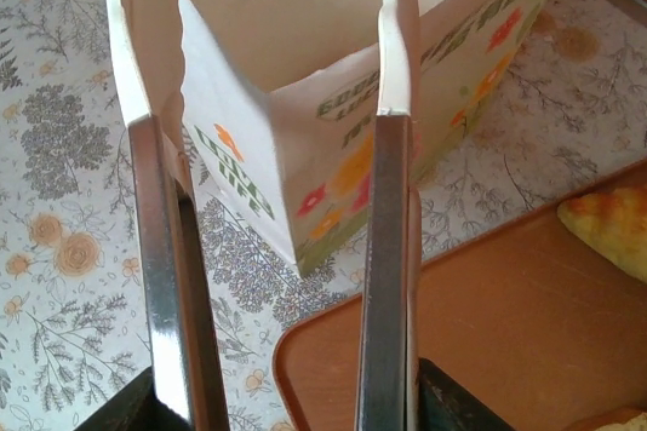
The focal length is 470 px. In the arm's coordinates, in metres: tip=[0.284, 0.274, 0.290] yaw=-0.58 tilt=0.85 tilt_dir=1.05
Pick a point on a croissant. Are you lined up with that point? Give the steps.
Croissant: pixel (622, 228)
Going straight down, the gripper lands at: (313, 406)
Gap right in the image ≈ 0.228 m
Gap up in the image ≈ 0.115 m
Image right, in the arm's axes = (cos(yaw), sin(yaw)) = (cos(-0.58), sin(-0.58)) = (0.836, -0.548)
Image up, in the arm's axes = (-sin(yaw), cos(yaw)) = (0.548, 0.836)
Move = gap right × image right + gap up × image up = 0.228 × (0.836, -0.548) + 0.115 × (0.548, 0.836) = (0.254, -0.029) m
New position = tip + move = (0.284, 0.274) + (0.254, -0.029) = (0.538, 0.245) m
Length of the move = √(0.254² + (-0.029)²) = 0.256 m
Lined up (within 0.02 m)? 0.256 ≥ 0.02, so no
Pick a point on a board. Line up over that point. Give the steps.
Board: pixel (494, 331)
Going straight down, the gripper lands at: (313, 406)
Gap right in the image ≈ 0.139 m
Gap up in the image ≈ 0.050 m
Image right, in the arm's axes = (cos(yaw), sin(yaw)) = (cos(-0.58), sin(-0.58)) = (0.836, -0.548)
Image up, in the arm's axes = (-sin(yaw), cos(yaw)) = (0.548, 0.836)
Move = gap right × image right + gap up × image up = 0.139 × (0.836, -0.548) + 0.050 × (0.548, 0.836) = (0.144, -0.034) m
New position = tip + move = (0.284, 0.274) + (0.144, -0.034) = (0.428, 0.240) m
Length of the move = √(0.144² + (-0.034)²) = 0.148 m
Lined up before the move (within 0.02 m)? 0.148 ≥ 0.02, so no
